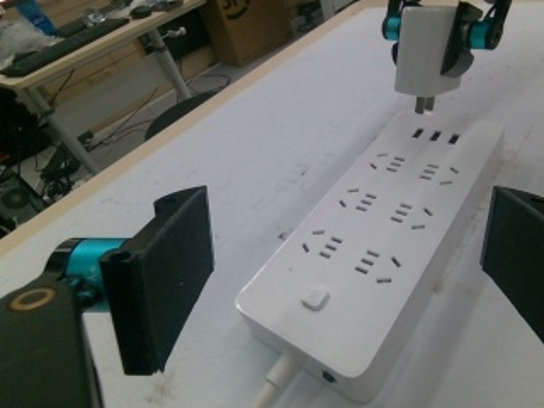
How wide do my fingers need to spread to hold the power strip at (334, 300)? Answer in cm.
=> roughly 8.9 cm
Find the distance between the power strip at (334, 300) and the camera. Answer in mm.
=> Approximately 194 mm.
